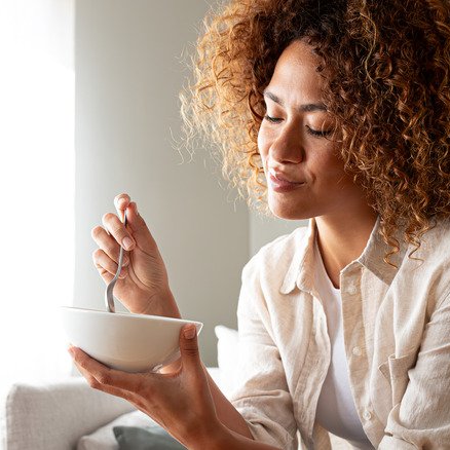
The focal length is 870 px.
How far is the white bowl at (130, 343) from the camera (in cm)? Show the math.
Endpoints: (58, 317), (200, 331)
Physical size ~ 17.3 cm
Size in the image = sqrt((200 - 58)**2 + (331 - 317)**2) = 143 px
Distance = focal length * physical size / size in the image = 870 * 17.3 / 143 = 105.3 cm
